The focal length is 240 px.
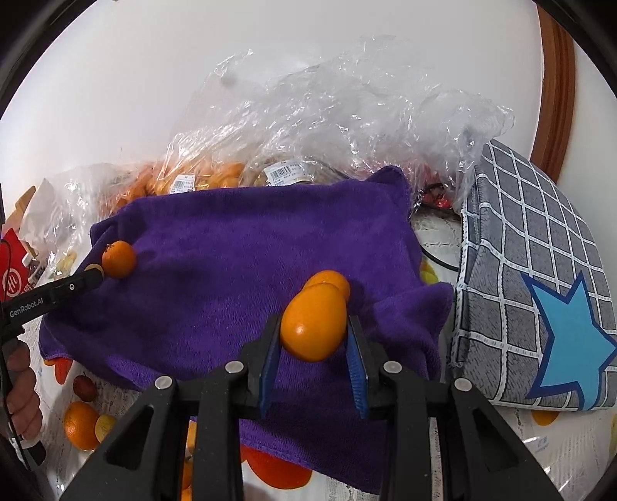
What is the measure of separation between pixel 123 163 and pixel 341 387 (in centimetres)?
58.3

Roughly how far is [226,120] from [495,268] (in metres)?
0.387

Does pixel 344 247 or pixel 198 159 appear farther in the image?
pixel 198 159

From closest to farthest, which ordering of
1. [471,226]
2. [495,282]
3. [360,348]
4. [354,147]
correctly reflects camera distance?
[360,348]
[495,282]
[471,226]
[354,147]

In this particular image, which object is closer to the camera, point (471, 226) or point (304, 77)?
point (471, 226)

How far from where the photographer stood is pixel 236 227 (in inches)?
9.75

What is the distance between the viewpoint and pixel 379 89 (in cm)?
19.4

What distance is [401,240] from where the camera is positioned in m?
0.177

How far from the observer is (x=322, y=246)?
0.217m

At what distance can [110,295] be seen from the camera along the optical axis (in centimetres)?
17.9

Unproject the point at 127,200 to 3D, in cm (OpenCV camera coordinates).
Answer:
(-31.3, -10.3, 30.0)

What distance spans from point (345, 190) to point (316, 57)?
0.238 m

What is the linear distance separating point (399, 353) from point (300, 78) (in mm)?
356

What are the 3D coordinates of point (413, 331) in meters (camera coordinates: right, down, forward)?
(0.053, 0.037, 0.114)

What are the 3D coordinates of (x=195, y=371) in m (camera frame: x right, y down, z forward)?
(-0.081, 0.076, 0.136)

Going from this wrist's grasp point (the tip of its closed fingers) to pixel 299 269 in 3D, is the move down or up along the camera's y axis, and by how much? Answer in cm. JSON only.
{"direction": "up", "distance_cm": 3.0}

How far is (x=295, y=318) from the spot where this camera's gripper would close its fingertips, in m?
0.029

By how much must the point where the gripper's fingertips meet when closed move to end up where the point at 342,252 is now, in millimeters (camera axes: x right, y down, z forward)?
(24, -45, 76)

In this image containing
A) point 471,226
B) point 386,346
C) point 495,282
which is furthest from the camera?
point 471,226

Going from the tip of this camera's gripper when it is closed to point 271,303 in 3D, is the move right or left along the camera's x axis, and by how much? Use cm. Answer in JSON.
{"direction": "left", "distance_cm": 3.2}

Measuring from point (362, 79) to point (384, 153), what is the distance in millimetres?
91

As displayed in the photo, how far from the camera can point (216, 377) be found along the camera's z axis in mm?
69

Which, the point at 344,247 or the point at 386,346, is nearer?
the point at 386,346

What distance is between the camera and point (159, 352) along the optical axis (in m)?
0.145

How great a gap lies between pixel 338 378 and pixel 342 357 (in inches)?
0.53

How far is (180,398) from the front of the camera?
62 millimetres

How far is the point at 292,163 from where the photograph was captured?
27.4 centimetres
